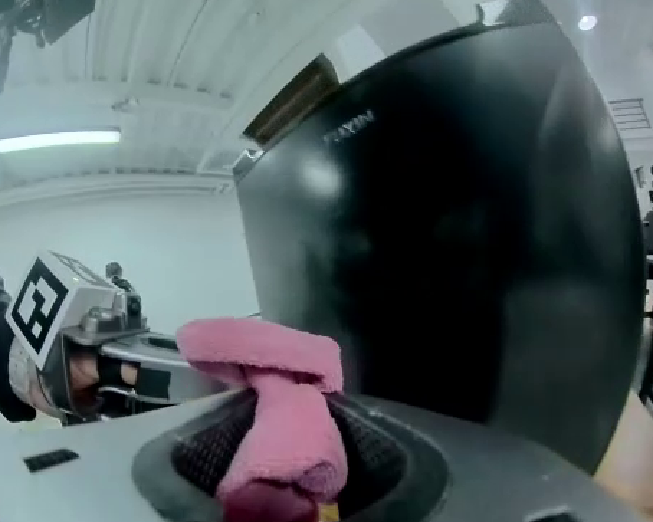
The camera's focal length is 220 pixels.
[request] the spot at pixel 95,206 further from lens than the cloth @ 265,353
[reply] yes
